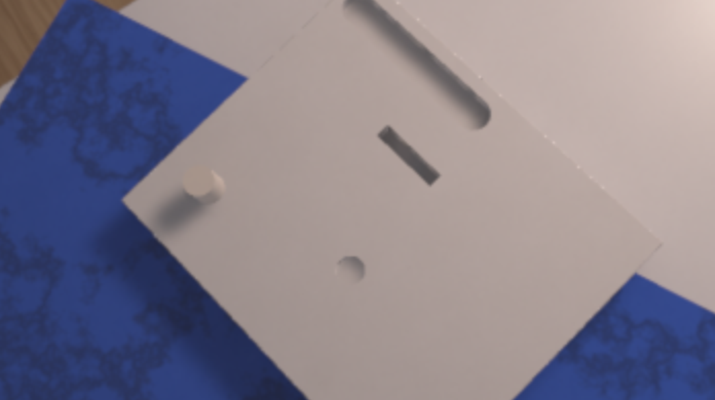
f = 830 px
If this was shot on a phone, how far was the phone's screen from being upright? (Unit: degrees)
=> 77 degrees
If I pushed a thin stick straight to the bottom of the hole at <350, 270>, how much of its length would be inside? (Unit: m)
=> 0.004 m
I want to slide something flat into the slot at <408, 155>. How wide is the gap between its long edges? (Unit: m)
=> 0.008 m
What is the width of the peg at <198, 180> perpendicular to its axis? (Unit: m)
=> 0.016 m
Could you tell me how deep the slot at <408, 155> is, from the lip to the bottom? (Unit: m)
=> 0.011 m
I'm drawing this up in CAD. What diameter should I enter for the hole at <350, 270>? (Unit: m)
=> 0.015 m
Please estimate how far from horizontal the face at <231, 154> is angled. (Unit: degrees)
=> 0 degrees
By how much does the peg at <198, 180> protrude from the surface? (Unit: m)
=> 0.020 m
